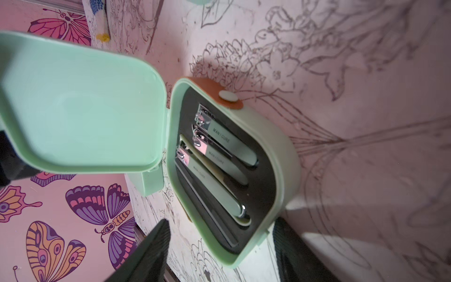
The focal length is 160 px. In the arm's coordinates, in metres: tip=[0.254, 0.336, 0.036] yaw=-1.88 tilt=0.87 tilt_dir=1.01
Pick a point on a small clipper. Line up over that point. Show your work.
Small clipper: pixel (229, 141)
Where the gripper would land: (234, 219)
Gap right in the image ≈ -0.007 m
Gap up in the image ≈ 0.047 m
Image right, in the arm's axes = (cos(yaw), sin(yaw)) = (cos(-1.88), sin(-1.88)) = (-0.304, -0.953)
Image up, in the arm's axes = (-sin(yaw), cos(yaw)) = (0.953, -0.304)
Move = gap right · image right + gap up · image up = -0.007 · (-0.304, -0.953) + 0.047 · (0.953, -0.304) = (0.047, -0.008) m
Target = tip + move = (0.254, 0.336) + (0.047, -0.008) = (0.301, 0.328) m
Distance to move = √(0.047² + (-0.008)²) = 0.048 m
Already lined up (within 0.02 m)? 0.048 ≥ 0.02, so no
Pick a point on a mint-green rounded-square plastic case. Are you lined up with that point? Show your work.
Mint-green rounded-square plastic case: pixel (104, 126)
Where the gripper would land: (234, 219)
Gap right in the image ≈ -0.098 m
Gap up in the image ≈ 0.047 m
Image right, in the arm's axes = (cos(yaw), sin(yaw)) = (cos(-1.88), sin(-1.88)) = (-0.304, -0.953)
Image up, in the arm's axes = (-sin(yaw), cos(yaw)) = (0.953, -0.304)
Move = gap right · image right + gap up · image up = -0.098 · (-0.304, -0.953) + 0.047 · (0.953, -0.304) = (0.075, 0.079) m
Target = tip + move = (0.254, 0.336) + (0.075, 0.079) = (0.329, 0.415) m
Distance to move = √(0.075² + 0.079²) = 0.109 m
Lined up (within 0.02 m)? 0.109 ≥ 0.02, so no
